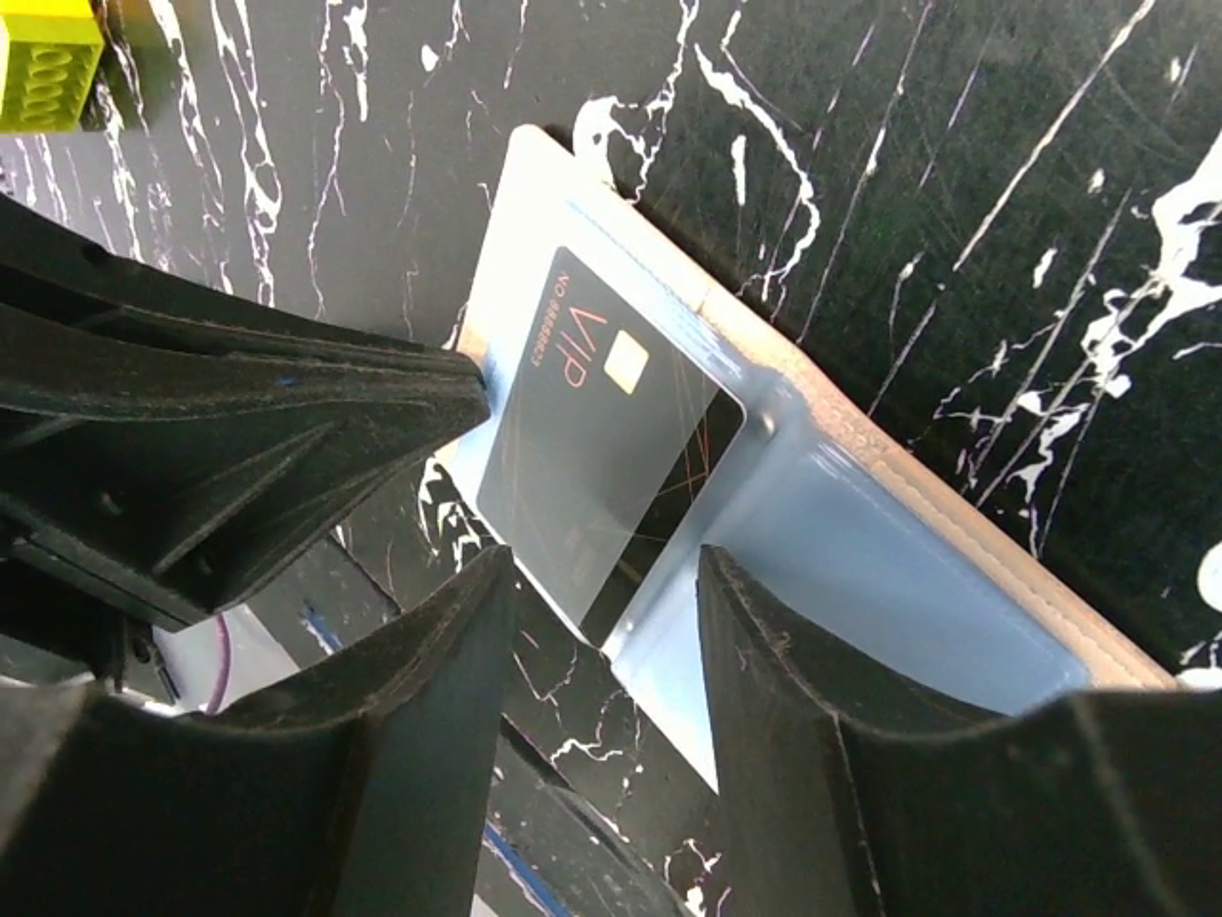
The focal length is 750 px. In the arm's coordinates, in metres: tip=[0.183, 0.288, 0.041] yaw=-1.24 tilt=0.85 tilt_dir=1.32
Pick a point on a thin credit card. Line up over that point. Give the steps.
Thin credit card: at (617, 428)
Going straight down, the gripper lands at: (665, 531)
Offset right in the image: about -0.014 m
Offset up in the image: about 0.020 m
Image right, in the arm's axes = (cos(yaw), sin(yaw)) = (cos(-1.24), sin(-1.24)) = (0.325, -0.946)
Image up, in the arm's axes = (-sin(yaw), cos(yaw)) = (0.946, 0.325)
Move = offset right * image right + offset up * image up = -0.014 * (0.325, -0.946) + 0.020 * (0.946, 0.325) = (0.014, 0.020) m
Target = tip + move = (0.183, 0.288) + (0.014, 0.020) = (0.197, 0.308) m
Length of the move = sqrt(0.014^2 + 0.020^2) = 0.024 m
Lined up to begin with (within 0.02 m)? 0.024 >= 0.02, so no
